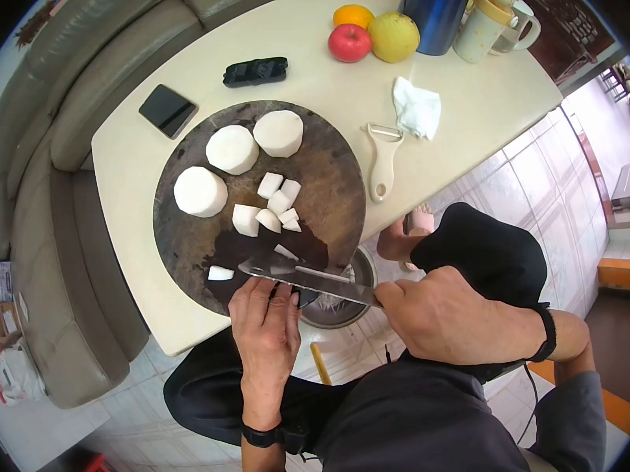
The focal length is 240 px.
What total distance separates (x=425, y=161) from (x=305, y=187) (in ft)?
0.620

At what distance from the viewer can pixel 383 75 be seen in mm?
342

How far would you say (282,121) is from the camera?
265 mm

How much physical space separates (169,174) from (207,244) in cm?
13.6

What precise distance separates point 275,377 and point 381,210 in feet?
0.844

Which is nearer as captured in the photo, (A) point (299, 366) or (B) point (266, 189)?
(B) point (266, 189)

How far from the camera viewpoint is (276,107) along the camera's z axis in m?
0.311

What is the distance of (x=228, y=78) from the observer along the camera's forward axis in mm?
344

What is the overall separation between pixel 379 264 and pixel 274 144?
0.616 meters

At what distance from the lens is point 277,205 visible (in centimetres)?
27.8

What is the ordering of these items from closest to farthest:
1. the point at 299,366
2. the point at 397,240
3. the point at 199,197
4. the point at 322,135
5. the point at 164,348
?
the point at 199,197, the point at 322,135, the point at 164,348, the point at 397,240, the point at 299,366

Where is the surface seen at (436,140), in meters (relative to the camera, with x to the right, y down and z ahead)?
(0.198, -0.159, 0.339)

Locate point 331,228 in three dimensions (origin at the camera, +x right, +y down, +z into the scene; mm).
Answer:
(20, -10, 299)

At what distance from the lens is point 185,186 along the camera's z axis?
10.78 inches

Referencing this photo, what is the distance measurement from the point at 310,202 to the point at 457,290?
19.9cm

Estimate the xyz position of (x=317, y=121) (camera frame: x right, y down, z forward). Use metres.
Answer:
(0.004, -0.157, 0.306)

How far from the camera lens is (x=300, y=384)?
441 millimetres

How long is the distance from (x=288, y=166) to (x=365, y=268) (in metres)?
0.508

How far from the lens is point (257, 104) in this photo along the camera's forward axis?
314 millimetres

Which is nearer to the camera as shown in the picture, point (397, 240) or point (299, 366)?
point (397, 240)

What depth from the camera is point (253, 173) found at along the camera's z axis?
0.311m

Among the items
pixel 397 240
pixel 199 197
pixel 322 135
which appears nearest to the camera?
pixel 199 197

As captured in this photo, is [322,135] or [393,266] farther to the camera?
[393,266]
